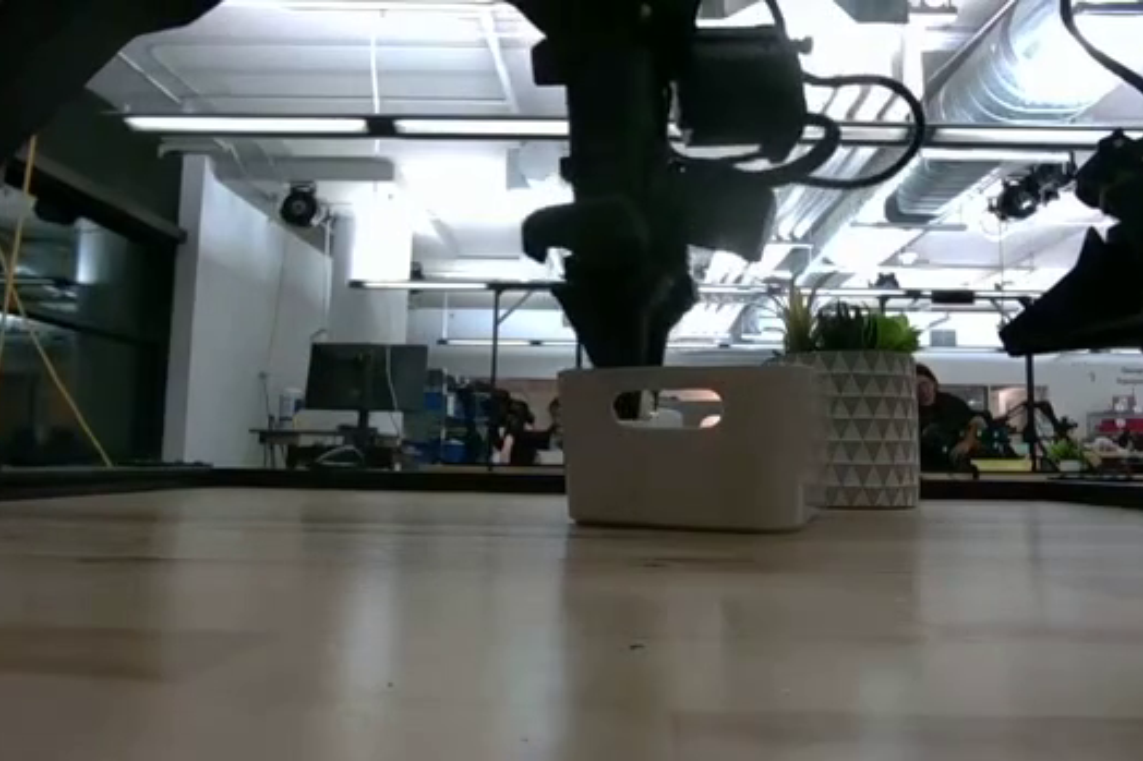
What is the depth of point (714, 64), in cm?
38.8
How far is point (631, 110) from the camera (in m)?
0.383
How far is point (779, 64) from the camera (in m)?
0.391
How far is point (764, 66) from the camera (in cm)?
39.0
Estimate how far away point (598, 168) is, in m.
0.383
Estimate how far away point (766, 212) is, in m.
0.370
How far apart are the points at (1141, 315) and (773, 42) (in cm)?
25.6
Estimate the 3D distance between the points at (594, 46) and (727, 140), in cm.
9.1
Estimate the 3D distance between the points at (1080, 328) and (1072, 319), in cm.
0.7
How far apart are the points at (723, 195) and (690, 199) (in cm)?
1.7
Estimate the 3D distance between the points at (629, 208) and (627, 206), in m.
0.001
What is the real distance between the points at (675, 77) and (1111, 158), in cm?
25.9
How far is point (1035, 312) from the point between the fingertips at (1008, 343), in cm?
3.3
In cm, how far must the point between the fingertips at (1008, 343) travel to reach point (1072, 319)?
4.7
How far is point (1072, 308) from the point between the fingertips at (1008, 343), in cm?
4.8
